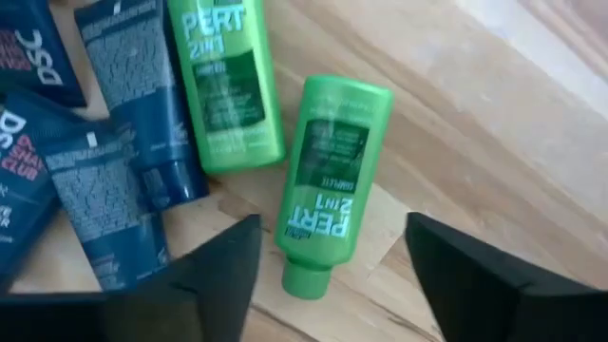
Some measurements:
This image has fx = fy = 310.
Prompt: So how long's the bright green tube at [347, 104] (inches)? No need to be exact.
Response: roughly 4 inches

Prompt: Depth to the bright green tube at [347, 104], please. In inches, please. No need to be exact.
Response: roughly 5 inches

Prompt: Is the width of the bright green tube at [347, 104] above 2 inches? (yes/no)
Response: no

